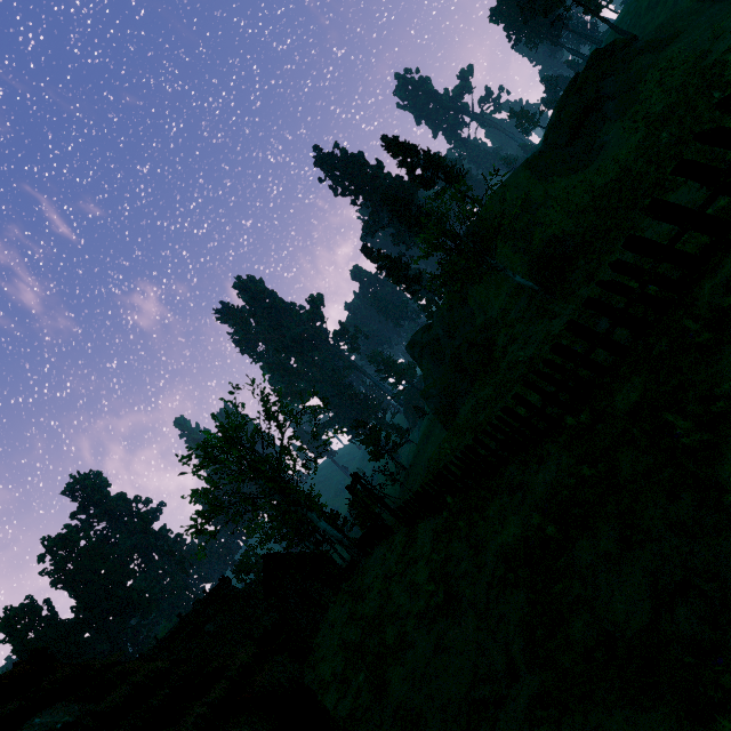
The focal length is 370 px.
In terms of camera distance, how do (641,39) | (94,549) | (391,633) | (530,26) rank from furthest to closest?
(530,26) > (94,549) > (641,39) > (391,633)

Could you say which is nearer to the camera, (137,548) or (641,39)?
(641,39)

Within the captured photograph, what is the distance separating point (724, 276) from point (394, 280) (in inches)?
2205

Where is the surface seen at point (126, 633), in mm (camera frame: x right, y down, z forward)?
(-46524, 52075, 71062)

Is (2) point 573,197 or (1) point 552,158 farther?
(1) point 552,158

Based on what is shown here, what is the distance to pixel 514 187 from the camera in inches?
1489

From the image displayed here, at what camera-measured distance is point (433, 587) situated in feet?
35.6

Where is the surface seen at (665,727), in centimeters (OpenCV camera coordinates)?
(342, 412, 416)

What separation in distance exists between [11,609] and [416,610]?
8540 cm

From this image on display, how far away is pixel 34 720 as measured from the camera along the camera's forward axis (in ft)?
19.6

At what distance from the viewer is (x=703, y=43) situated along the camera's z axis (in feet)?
80.0

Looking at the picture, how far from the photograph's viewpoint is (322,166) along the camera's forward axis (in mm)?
76250

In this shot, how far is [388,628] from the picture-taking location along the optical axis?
45.1ft

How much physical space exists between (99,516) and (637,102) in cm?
10731

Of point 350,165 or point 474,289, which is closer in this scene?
point 474,289

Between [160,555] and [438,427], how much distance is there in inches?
2645

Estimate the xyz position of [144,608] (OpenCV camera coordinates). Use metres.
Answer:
(-40.02, 43.95, 66.19)

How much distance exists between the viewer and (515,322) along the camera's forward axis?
29906 millimetres

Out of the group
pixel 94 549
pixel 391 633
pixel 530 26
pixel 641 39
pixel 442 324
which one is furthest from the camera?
pixel 530 26

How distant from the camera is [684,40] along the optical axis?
26.5 meters

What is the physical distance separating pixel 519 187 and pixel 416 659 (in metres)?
40.3

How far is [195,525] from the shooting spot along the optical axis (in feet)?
85.6

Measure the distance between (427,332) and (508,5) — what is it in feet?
253
